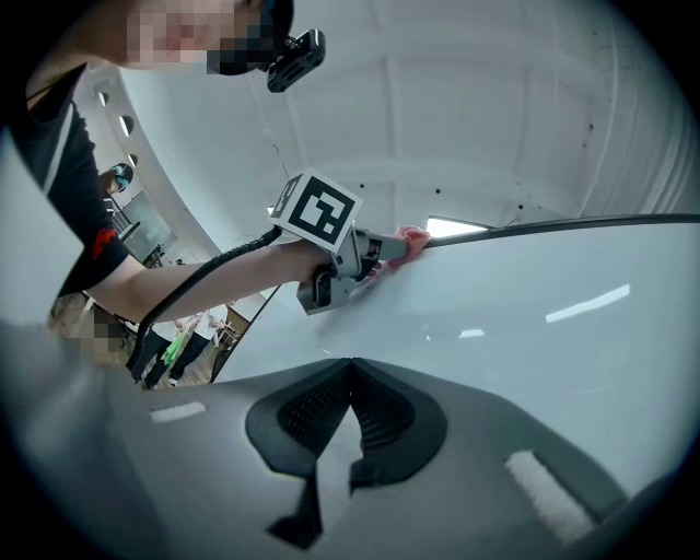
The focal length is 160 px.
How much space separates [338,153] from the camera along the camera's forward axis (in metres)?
2.079

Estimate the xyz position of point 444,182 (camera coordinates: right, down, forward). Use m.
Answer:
(1.163, -1.190, 1.757)

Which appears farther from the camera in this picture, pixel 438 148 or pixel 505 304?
pixel 438 148

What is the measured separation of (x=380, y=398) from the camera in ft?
0.273

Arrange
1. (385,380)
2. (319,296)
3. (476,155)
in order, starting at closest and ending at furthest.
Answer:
(385,380) → (319,296) → (476,155)

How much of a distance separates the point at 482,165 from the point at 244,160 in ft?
13.006

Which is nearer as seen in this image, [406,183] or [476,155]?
[476,155]

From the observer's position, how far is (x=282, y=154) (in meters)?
2.416

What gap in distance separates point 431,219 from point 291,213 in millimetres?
1496

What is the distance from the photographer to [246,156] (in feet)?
8.329

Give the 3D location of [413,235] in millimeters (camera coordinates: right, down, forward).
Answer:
(105, -70, 268)

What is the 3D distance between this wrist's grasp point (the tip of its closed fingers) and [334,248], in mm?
104

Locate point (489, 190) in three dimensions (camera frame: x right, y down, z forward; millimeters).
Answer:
(1667, -1043, 1531)

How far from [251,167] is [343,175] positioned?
2.087 metres

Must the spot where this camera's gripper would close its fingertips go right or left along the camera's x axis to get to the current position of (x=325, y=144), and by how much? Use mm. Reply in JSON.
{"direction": "left", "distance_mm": 383}

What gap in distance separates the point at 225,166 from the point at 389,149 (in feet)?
10.049

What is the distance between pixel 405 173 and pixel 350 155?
0.811 meters

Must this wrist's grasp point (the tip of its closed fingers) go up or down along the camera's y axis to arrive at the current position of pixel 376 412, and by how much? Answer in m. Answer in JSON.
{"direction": "down", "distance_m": 0.031}

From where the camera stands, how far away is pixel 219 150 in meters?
2.180

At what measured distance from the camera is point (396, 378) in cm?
8.6

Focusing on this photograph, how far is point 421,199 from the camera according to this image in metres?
2.071

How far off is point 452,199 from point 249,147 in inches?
147.11

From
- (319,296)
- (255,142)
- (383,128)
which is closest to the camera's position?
(319,296)

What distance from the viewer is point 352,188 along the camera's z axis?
2.421m

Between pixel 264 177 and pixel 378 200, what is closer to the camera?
pixel 378 200

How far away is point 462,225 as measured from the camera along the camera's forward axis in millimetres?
1242

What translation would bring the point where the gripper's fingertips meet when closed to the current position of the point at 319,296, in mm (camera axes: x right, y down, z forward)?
(-35, -27, 107)
